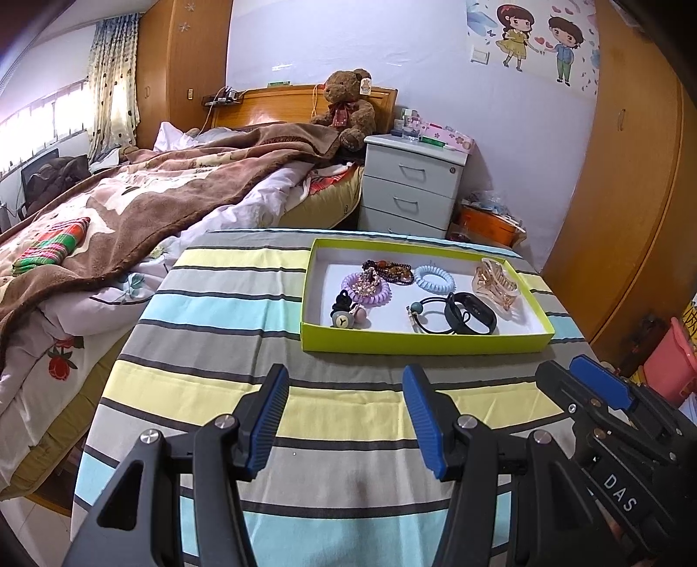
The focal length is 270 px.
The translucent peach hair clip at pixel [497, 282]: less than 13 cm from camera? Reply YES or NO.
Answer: NO.
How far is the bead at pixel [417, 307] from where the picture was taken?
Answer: About 26.6 cm from the camera.
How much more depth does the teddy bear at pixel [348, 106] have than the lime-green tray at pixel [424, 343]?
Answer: The gap is 76.9 cm.
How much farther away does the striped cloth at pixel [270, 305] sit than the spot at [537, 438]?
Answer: Looks like 21.5 cm.
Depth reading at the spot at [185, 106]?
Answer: The camera is 134.3 cm from the spot at [185, 106].
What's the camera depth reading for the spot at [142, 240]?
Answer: Estimated at 43.4 cm.
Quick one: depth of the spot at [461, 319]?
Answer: Maybe 25.8 cm.
